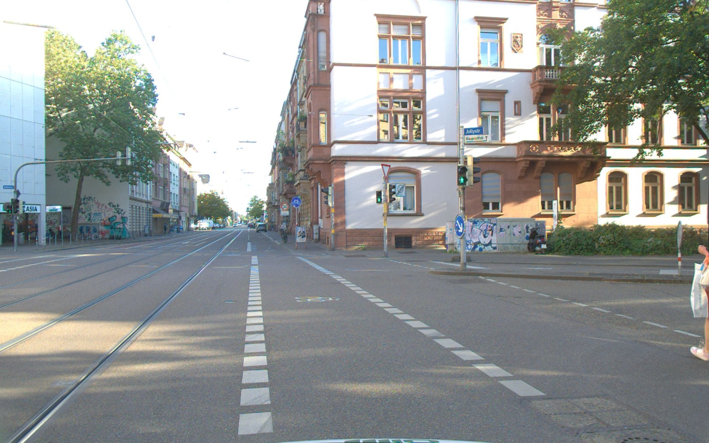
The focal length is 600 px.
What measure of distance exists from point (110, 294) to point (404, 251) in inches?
737

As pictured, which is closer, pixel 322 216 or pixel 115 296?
pixel 115 296

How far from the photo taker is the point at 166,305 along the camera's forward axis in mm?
11585

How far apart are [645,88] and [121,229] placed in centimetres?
5434

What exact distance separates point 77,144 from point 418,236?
34751 mm

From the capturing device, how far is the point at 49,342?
797 centimetres

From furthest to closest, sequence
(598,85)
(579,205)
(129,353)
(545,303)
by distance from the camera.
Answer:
(579,205) > (598,85) > (545,303) > (129,353)

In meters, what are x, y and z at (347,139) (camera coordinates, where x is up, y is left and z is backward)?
(4.09, 0.72, -32.58)

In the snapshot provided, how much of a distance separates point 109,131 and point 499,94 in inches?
1499

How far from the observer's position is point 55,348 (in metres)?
7.48

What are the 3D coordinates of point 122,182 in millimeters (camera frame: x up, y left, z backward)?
(3297, 23302, -58283)

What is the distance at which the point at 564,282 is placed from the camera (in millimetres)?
14726

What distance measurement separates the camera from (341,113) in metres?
32.5

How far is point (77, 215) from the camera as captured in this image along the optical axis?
57619 millimetres

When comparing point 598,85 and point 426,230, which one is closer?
point 598,85

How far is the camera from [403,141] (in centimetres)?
3330

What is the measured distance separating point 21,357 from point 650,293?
11.6 m

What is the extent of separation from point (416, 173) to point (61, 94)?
117 feet

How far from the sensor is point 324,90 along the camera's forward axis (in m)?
33.9

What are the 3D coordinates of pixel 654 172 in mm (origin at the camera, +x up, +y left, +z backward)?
(2600, -17823, -36154)

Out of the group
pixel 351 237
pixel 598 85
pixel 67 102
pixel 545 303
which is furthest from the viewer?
pixel 67 102

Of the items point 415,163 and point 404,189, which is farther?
point 415,163

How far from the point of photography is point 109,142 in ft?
177
